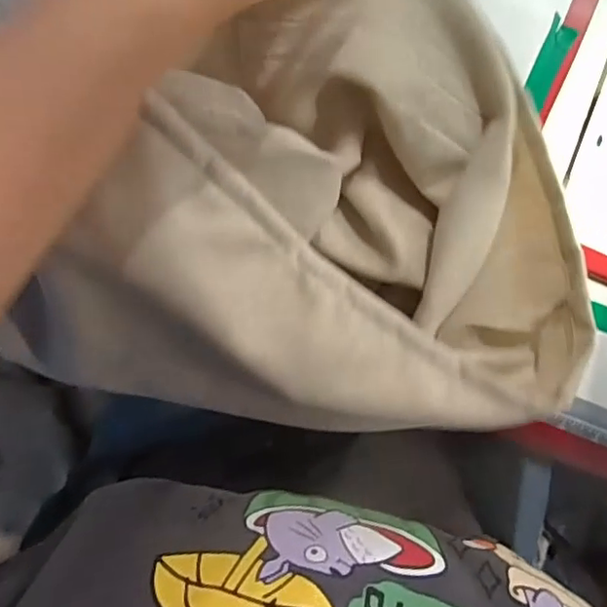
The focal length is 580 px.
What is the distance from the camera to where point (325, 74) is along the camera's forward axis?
295 mm

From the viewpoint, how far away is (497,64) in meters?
0.296

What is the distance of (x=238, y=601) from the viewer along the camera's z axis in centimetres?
20.3

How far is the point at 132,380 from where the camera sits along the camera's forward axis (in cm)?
34.9

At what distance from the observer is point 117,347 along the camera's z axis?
0.335m

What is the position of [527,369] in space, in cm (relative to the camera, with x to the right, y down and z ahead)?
(13.7, 3.8, 34.5)

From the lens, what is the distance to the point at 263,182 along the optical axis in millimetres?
281

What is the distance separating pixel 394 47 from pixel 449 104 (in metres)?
0.046

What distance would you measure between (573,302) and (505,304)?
1.68 inches

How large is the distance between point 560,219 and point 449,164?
7.9 centimetres

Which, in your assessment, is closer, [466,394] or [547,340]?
[466,394]

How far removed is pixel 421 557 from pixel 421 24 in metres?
0.257

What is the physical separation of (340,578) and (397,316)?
130mm

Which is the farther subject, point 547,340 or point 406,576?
point 547,340

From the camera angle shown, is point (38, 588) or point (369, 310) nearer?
point (38, 588)

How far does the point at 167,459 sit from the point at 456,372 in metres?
0.240

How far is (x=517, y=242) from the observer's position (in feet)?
1.152

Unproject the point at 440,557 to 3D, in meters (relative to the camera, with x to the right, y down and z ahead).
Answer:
(0.057, 0.100, 0.243)

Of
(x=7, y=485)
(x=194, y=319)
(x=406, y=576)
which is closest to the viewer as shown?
(x=406, y=576)

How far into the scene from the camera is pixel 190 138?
268 mm

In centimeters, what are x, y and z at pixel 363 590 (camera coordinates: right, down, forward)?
(2.3, 9.9, 21.8)

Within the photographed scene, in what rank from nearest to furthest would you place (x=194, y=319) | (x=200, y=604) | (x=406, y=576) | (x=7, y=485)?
(x=200, y=604) → (x=406, y=576) → (x=194, y=319) → (x=7, y=485)

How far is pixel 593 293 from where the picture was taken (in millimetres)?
373
